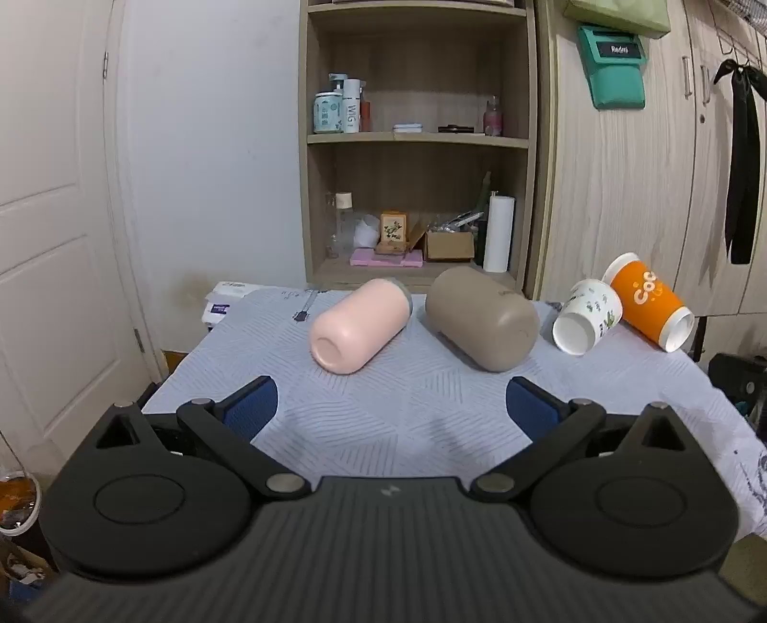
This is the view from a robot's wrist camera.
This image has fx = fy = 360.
Operator: When the wrist drifts right in the image from above the orange paper cup at (653,310), is it going away from or toward the pink cup at (347,334)?
Robot: Away from
Operator: With the camera turning leftward, would whatever is at the centre of the current view leave the shot earlier or later than the orange paper cup at (653,310)?
Robot: Later
